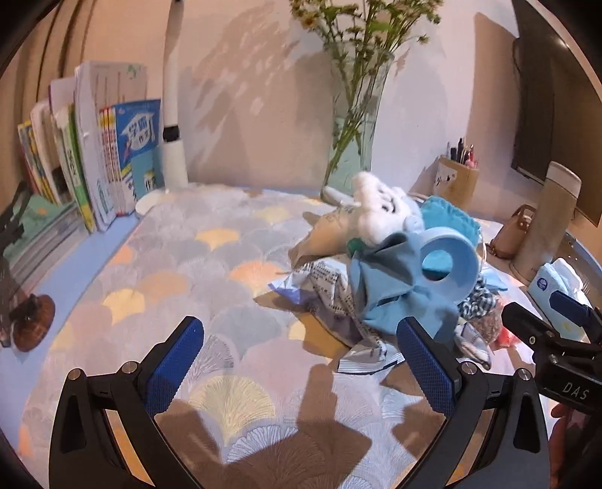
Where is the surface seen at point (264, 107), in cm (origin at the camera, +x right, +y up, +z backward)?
(-6.4, 27.3, -37.4)

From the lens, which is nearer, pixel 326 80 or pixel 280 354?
pixel 280 354

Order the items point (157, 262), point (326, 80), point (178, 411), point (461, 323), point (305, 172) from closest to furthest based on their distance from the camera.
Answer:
point (178, 411) < point (461, 323) < point (157, 262) < point (326, 80) < point (305, 172)

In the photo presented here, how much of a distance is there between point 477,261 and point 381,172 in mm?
349

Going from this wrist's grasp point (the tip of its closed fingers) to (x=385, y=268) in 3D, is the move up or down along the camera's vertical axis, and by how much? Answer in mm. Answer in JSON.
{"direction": "up", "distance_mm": 23}

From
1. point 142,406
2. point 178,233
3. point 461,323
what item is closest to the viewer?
point 142,406

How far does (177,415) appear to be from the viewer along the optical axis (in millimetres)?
106

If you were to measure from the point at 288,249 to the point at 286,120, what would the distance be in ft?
0.900

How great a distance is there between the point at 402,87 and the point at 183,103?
0.441 metres

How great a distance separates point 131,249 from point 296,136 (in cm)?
34.6

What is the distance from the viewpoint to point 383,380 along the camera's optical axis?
14.0cm

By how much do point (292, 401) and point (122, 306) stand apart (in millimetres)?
175

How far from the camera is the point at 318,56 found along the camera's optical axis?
312 mm

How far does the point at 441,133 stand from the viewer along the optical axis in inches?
14.97

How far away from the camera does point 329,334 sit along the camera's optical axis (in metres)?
0.175

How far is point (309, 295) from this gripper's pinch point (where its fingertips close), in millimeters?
49

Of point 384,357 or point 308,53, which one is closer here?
point 384,357

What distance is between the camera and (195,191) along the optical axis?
0.363 m

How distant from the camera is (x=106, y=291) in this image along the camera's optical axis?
0.179m

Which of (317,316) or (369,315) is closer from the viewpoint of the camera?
(369,315)

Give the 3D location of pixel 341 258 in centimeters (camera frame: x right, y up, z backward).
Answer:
(3.4, -0.6, -18.0)

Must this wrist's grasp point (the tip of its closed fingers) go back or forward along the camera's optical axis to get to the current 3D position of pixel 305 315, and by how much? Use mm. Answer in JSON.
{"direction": "forward", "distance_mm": 60}

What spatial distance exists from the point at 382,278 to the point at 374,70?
337mm

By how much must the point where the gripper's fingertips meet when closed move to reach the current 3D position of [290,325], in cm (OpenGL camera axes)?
(-0.6, -2.5, -5.0)

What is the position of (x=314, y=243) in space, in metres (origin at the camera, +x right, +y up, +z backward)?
(0.017, 0.008, -0.238)

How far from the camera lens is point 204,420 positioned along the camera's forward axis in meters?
0.108

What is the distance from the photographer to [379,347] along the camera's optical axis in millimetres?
129
